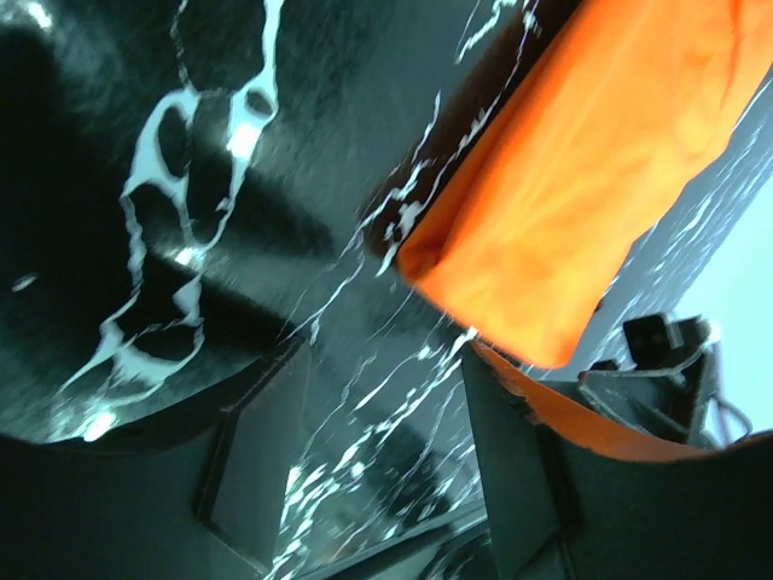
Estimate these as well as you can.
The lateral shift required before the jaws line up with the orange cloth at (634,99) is 3.9 inches right.
